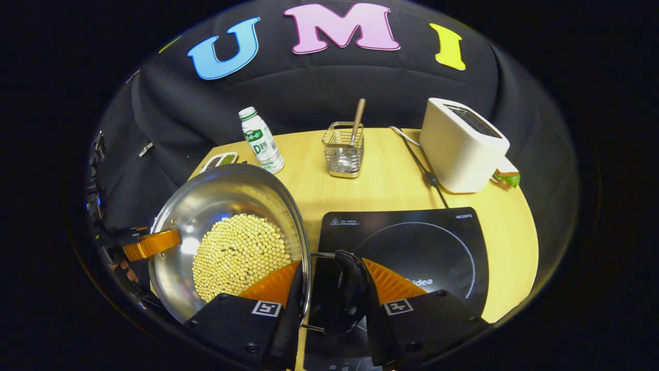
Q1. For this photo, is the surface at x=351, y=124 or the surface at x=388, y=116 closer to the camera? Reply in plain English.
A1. In this photo, of the surface at x=351, y=124 and the surface at x=388, y=116, the one closer to the camera is the surface at x=351, y=124.

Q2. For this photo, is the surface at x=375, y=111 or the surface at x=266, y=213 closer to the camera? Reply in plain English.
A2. In this photo, of the surface at x=375, y=111 and the surface at x=266, y=213, the one closer to the camera is the surface at x=266, y=213.

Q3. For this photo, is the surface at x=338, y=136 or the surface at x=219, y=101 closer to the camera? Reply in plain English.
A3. In this photo, of the surface at x=338, y=136 and the surface at x=219, y=101, the one closer to the camera is the surface at x=338, y=136.

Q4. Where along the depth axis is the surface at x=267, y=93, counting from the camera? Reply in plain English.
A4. As far as I can tell, the surface at x=267, y=93 is 20.3 inches from the camera.

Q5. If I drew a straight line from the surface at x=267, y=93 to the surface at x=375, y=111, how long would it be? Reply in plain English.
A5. Taking depth into account, the surface at x=267, y=93 and the surface at x=375, y=111 are 17.3 inches apart.

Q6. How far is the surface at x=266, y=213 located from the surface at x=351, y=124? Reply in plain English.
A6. As the crow flies, the surface at x=266, y=213 to the surface at x=351, y=124 is 11.9 inches.

